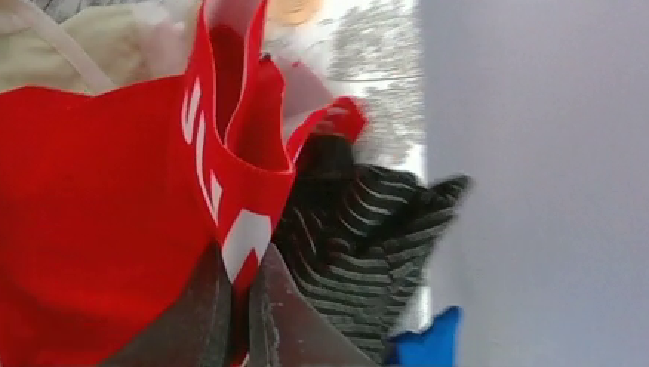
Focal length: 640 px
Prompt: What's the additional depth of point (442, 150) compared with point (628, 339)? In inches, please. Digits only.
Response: 2.7

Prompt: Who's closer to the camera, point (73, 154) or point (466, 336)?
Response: point (73, 154)

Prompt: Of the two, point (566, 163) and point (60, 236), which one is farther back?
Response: point (566, 163)

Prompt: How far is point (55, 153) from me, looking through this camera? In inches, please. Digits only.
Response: 8.9

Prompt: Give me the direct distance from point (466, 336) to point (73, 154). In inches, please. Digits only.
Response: 10.9

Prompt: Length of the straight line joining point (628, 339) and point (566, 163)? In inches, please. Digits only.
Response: 3.4

